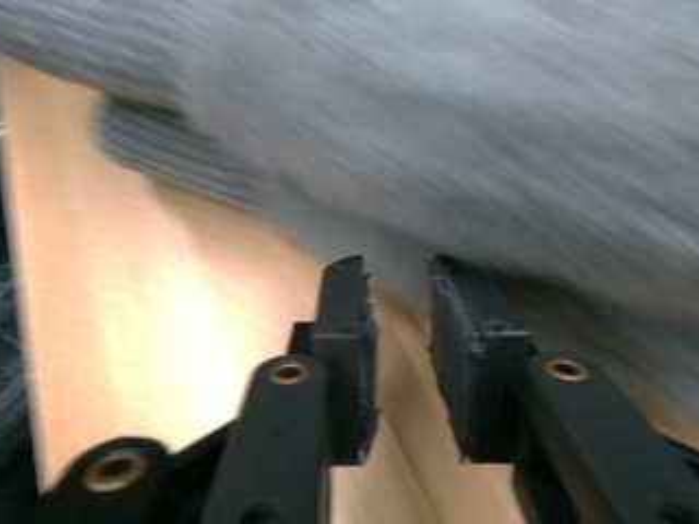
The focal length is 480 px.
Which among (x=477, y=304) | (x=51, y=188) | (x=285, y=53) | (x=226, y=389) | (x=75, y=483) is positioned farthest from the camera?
(x=51, y=188)

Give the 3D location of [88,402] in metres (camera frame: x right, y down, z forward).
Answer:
(-0.077, 0.042, 0.141)

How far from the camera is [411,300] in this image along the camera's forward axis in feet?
0.428

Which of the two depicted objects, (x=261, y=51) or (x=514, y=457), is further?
(x=261, y=51)

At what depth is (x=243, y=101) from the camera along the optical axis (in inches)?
4.83

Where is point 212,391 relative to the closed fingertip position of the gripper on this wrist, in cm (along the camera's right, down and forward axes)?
(-5.0, 3.1, 2.6)

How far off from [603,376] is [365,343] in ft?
0.117

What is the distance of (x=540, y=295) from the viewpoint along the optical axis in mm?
93

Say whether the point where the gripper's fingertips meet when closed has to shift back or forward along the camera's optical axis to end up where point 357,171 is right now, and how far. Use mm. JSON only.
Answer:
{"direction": "back", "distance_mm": 20}

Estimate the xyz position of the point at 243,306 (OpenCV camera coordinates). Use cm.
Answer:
(-3.3, 1.4, 14.9)

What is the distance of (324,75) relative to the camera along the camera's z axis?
111 millimetres

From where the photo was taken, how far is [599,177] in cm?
9.2

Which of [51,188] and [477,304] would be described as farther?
[51,188]

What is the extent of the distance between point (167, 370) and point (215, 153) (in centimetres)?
7.0

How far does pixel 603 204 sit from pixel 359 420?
0.063m

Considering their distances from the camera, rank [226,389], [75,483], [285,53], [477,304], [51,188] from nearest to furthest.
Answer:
[75,483] → [477,304] → [285,53] → [226,389] → [51,188]

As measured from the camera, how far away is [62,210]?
6.78 inches

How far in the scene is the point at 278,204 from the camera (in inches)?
5.89

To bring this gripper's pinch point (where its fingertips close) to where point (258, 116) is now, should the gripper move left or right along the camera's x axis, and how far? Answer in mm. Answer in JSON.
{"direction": "left", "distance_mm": 31}

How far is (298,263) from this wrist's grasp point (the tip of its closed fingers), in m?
0.046

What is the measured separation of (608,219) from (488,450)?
2.00 inches

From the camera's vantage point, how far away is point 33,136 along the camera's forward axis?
0.623ft

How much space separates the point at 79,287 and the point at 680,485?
0.542 ft

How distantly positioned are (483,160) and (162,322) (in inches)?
4.24

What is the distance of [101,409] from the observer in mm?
139

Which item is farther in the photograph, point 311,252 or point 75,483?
point 311,252

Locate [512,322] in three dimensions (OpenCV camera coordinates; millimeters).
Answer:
(26, 10, 76)
